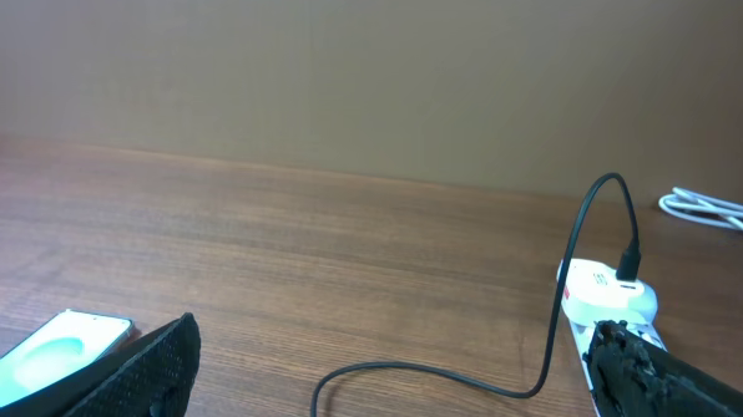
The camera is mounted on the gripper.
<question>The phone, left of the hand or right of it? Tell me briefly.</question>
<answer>I'm going with left.</answer>
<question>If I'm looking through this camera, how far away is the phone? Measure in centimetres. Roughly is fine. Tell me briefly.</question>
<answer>Somewhere near 32 centimeters.</answer>
